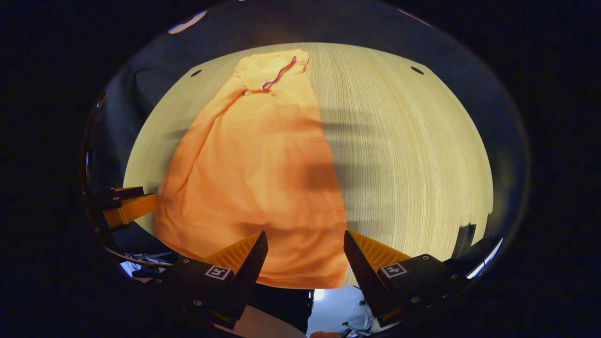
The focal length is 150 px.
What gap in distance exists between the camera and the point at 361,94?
218 mm

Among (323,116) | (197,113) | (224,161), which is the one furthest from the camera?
(197,113)

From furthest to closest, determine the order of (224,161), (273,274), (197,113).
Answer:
(197,113), (224,161), (273,274)

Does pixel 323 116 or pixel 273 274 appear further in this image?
pixel 323 116

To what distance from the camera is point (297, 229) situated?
15.4cm

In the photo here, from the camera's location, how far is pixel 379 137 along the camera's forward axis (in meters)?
0.186

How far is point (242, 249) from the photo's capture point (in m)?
0.104

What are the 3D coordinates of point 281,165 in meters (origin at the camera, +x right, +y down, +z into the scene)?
(-0.023, -0.010, 0.177)

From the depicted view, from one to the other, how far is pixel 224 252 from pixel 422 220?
0.232 meters

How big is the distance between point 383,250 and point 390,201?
86mm

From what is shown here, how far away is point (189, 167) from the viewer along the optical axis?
177mm

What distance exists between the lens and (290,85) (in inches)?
8.62

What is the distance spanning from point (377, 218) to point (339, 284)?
105 mm

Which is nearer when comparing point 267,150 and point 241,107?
point 267,150

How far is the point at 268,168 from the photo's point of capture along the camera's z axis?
6.96 inches

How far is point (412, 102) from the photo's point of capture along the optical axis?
207 mm

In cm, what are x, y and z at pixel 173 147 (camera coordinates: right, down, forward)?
(-24.5, -5.6, 20.8)

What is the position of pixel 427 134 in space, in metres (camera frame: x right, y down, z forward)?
(0.217, -0.076, 0.182)

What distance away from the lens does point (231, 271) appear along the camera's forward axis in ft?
0.218

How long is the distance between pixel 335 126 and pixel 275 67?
211 mm

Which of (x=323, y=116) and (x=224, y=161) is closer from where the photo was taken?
(x=224, y=161)

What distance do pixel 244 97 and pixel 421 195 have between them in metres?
0.325

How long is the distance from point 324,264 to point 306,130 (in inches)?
7.44
